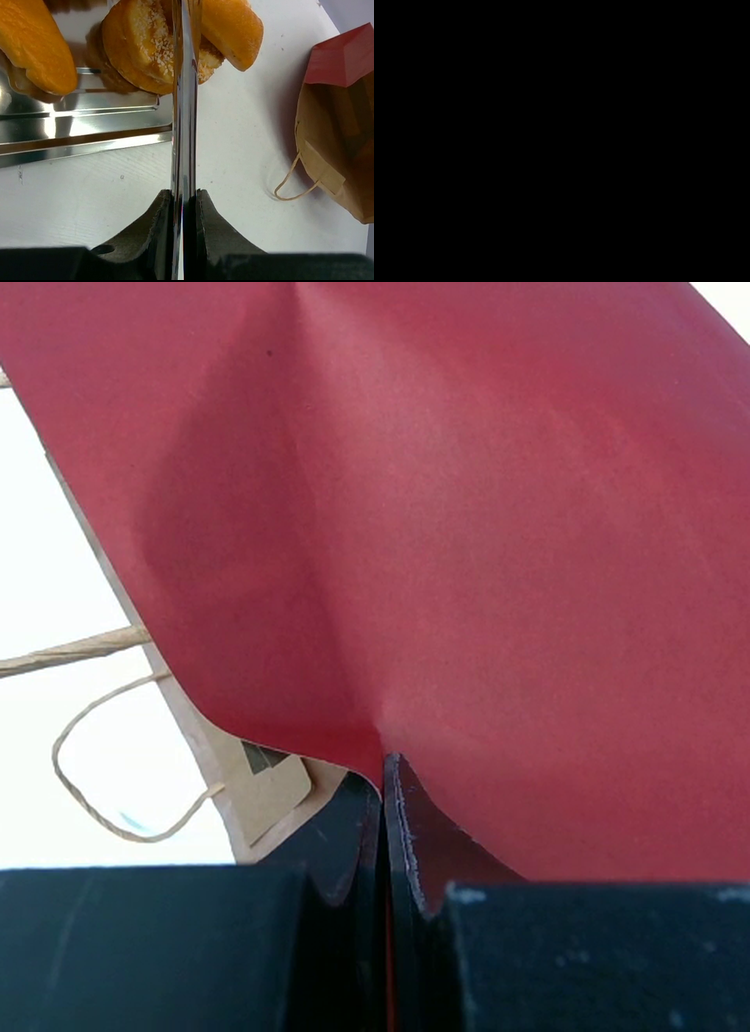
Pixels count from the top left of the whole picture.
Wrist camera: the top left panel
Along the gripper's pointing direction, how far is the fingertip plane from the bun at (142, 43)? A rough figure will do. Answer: 15 centimeters
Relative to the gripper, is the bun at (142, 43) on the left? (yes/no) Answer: Yes
